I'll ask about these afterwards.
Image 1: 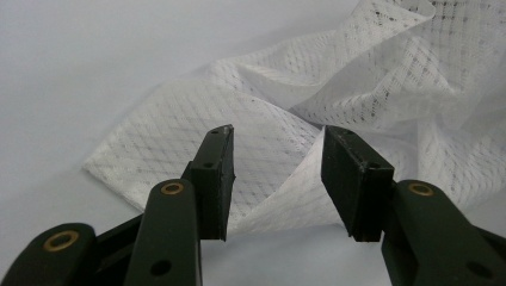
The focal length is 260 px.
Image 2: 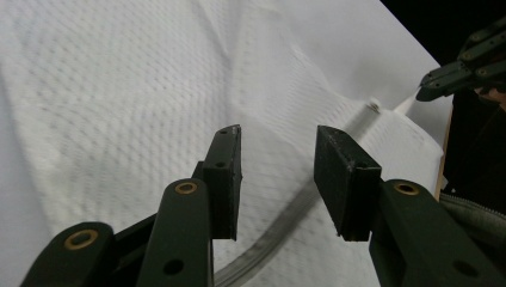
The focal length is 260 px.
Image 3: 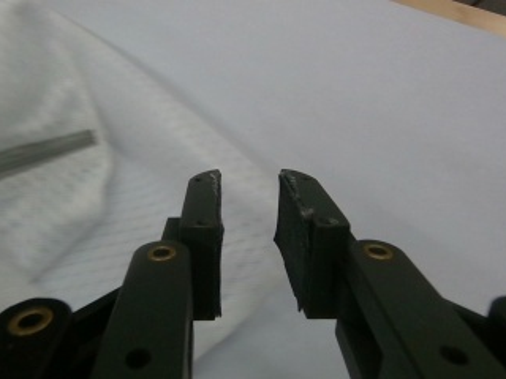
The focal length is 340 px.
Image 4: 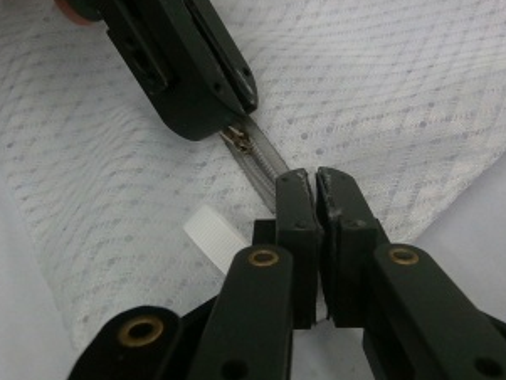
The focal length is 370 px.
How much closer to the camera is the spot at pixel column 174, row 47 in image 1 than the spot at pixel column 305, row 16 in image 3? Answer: 6.8 centimeters
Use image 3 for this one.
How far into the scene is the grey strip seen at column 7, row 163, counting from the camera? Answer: 19.8 centimeters
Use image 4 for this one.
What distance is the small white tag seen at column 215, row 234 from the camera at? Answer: 9.9 centimeters
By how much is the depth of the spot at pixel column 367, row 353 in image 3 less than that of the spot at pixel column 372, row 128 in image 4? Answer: 5.1 centimeters
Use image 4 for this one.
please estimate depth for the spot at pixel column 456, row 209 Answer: 10.8 centimeters
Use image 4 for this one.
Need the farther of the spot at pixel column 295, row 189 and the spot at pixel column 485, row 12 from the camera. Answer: the spot at pixel column 485, row 12
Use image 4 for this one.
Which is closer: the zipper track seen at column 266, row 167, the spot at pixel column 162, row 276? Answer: the spot at pixel column 162, row 276
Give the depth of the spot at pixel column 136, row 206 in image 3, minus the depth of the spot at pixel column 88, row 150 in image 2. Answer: 4.4 centimeters
